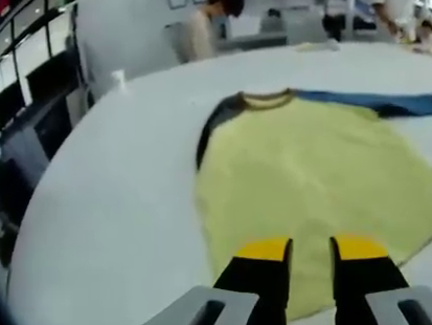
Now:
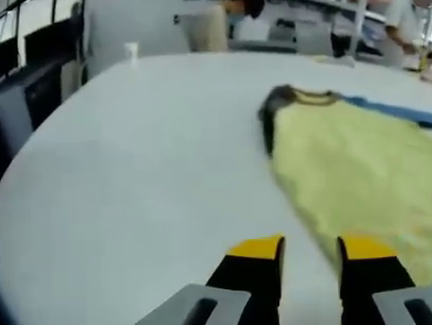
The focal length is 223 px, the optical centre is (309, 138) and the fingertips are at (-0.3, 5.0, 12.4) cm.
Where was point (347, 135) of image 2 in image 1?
[299, 139]
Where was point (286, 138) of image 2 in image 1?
[221, 156]
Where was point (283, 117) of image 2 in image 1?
[221, 133]
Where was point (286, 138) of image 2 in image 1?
[221, 156]
